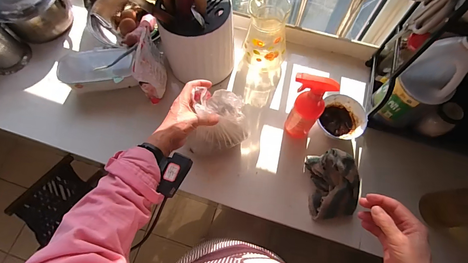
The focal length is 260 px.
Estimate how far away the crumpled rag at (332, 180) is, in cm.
62.0
